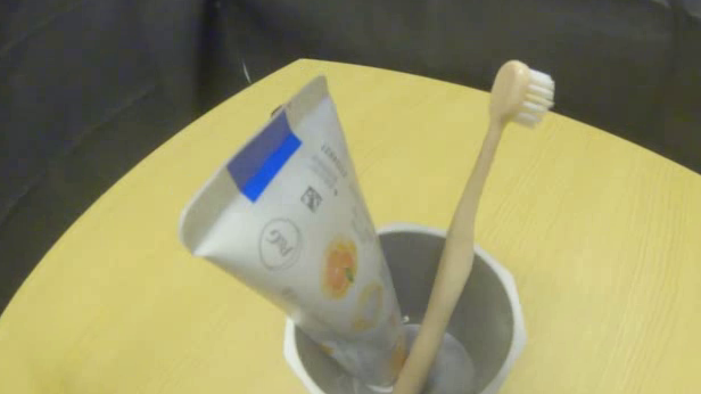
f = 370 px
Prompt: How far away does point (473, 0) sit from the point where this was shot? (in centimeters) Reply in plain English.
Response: The camera's distance to point (473, 0) comes out to 37.8 cm.

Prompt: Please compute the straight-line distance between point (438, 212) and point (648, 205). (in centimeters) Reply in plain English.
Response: The actual distance between point (438, 212) and point (648, 205) is close to 19.2 cm.

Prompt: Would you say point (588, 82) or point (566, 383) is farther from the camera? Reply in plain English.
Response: Of point (588, 82) and point (566, 383), the one with the larger depth is point (588, 82).

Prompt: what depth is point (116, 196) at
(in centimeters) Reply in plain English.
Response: Seen from the camera, point (116, 196) lies at a depth of 43.1 cm.

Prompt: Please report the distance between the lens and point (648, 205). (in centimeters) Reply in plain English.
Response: The photo places point (648, 205) at a depth of 24.4 cm.

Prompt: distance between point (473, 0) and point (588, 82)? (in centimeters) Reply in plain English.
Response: Taking depth into account, point (473, 0) and point (588, 82) are 17.9 cm apart.

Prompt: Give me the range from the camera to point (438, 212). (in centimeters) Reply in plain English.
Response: Point (438, 212) has a depth from the camera of 28.0 cm.

